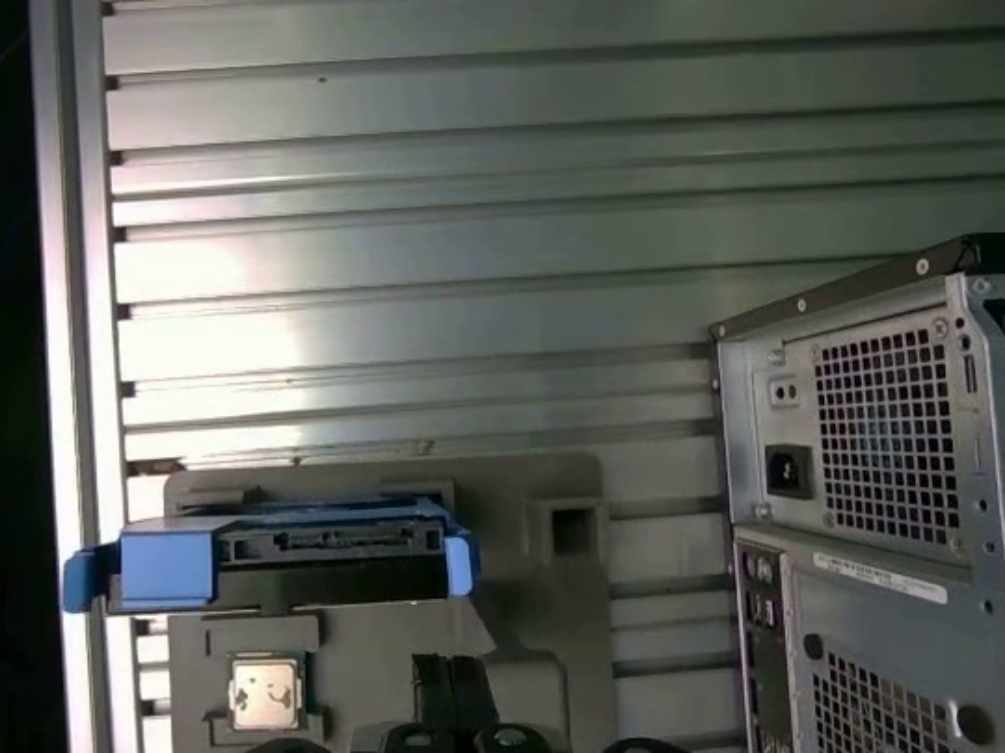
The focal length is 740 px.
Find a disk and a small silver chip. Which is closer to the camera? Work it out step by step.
Disk: at (317, 562), depth ≈ 21.7 cm
Small silver chip: at (268, 690), depth ≈ 34.6 cm
Depths: 21.7 < 34.6
Answer: disk
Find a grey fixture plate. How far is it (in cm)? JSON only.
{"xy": [557, 620], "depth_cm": 36.5}
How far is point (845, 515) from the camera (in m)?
0.29
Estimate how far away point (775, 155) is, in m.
0.39
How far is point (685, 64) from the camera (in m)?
0.39
